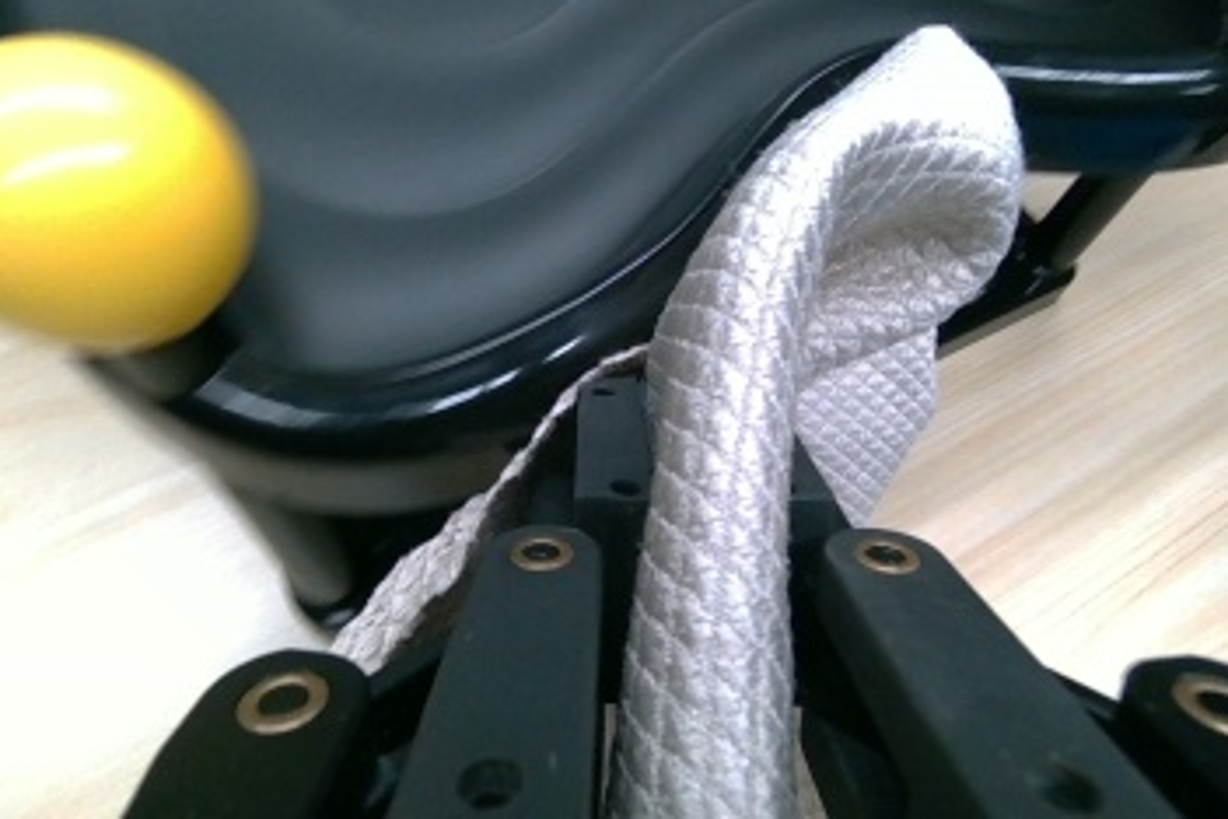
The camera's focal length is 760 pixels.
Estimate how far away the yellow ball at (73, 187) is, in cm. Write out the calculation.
Physical span ≈ 3.0 cm
Edges: (26, 322), (122, 48)
Apparent span = √((122 - 26)² + (322 - 48)²) = 290 px
Distance from the camera = focal length · physical span / apparent span = 760 · 3.0 / 290 = 7.9 cm
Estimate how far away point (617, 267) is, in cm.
12.1
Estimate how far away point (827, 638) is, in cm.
7.2
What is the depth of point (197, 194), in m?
0.078
